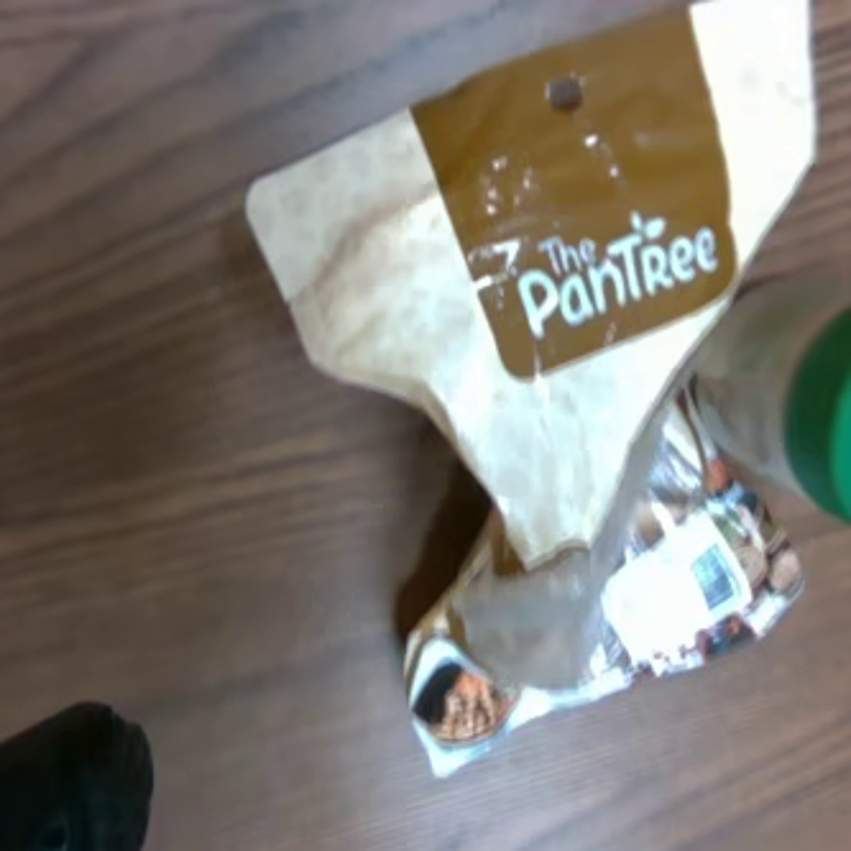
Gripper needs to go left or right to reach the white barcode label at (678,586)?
Right

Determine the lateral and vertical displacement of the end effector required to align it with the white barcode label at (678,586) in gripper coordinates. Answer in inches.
1.9 inches to the right, then 3.4 inches down

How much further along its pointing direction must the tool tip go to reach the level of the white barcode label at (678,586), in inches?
6.2 inches

